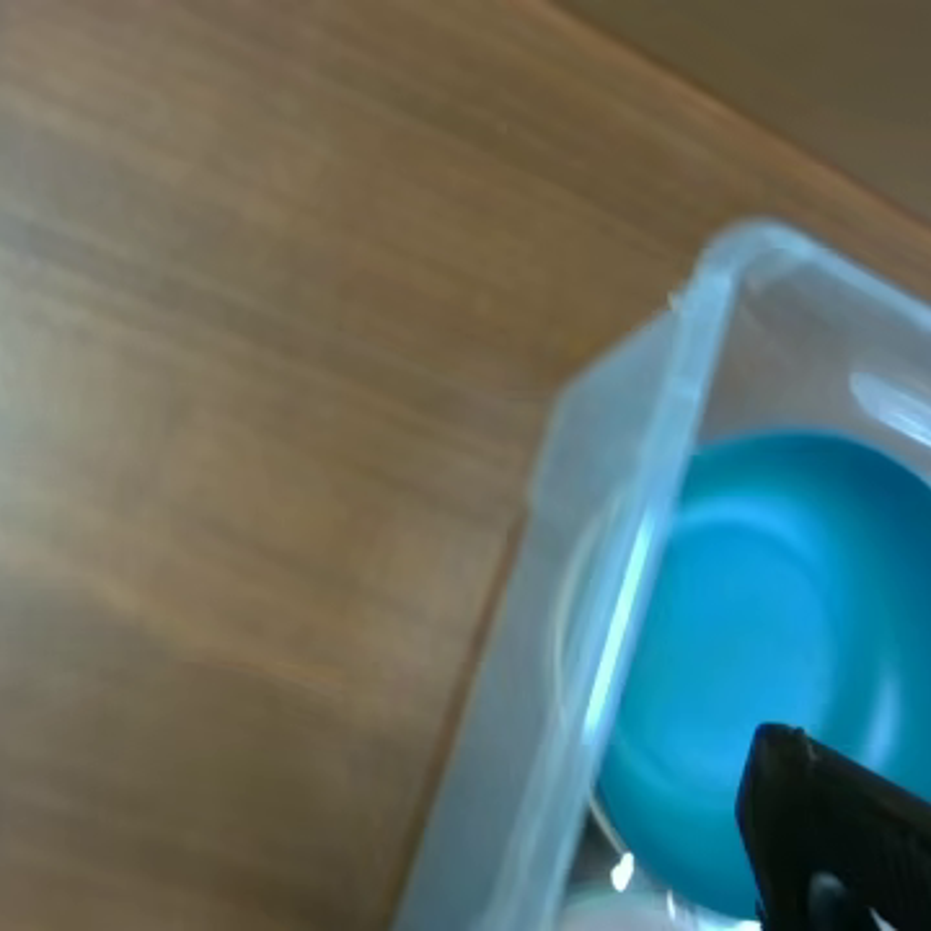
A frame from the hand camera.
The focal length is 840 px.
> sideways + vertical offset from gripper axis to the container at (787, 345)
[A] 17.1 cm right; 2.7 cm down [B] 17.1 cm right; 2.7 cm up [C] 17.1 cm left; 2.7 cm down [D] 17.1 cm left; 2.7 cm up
[A]
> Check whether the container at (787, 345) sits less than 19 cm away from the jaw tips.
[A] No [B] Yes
[A]
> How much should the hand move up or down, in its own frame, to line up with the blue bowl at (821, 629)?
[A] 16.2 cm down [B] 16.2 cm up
[A]
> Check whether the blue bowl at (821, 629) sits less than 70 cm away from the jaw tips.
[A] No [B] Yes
[B]
